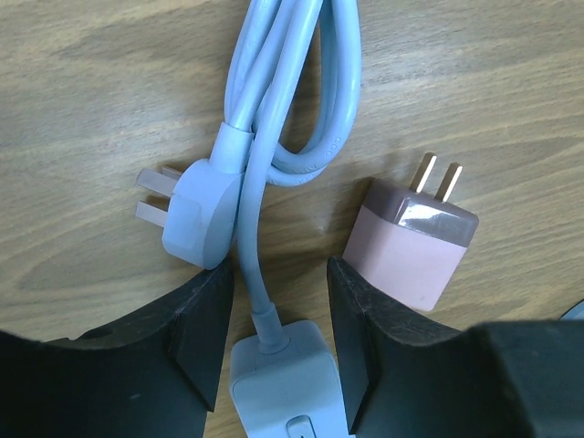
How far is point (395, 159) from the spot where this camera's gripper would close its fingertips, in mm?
66

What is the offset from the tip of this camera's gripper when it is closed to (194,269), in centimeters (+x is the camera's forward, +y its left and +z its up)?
(0.1, 3.6, -0.3)

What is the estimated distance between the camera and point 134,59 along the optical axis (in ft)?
0.406

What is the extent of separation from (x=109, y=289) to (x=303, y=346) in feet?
0.272

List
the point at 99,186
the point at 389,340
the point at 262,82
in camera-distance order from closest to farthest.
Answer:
the point at 389,340 < the point at 262,82 < the point at 99,186

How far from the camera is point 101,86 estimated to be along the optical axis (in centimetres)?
12.4

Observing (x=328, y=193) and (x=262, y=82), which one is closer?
(x=262, y=82)

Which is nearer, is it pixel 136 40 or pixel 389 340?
pixel 389 340

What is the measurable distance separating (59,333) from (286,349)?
0.095m

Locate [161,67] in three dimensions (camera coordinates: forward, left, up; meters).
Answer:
(0.126, 0.047, 0.056)

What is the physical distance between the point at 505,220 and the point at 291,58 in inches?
5.20

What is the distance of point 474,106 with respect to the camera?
0.497 feet

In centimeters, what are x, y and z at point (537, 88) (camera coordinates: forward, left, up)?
(15.4, -10.6, 5.9)

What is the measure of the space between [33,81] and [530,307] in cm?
24.6

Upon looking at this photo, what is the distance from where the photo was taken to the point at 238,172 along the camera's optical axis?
11.8cm

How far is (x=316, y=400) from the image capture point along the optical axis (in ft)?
0.476

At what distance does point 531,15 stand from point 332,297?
0.140m

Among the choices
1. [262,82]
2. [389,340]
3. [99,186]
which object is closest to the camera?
[389,340]

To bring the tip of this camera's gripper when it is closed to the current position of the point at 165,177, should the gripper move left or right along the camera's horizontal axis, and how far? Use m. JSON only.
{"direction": "left", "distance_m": 0.041}

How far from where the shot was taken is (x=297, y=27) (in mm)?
100

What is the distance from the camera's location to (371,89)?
142mm

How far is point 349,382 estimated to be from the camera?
0.315 feet

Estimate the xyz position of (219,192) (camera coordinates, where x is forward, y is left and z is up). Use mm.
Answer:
(114, 24, 10)

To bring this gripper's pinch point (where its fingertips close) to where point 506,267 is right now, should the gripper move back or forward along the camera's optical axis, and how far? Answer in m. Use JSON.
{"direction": "forward", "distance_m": 0.030}

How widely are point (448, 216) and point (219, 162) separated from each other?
85mm

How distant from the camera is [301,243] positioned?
0.155m
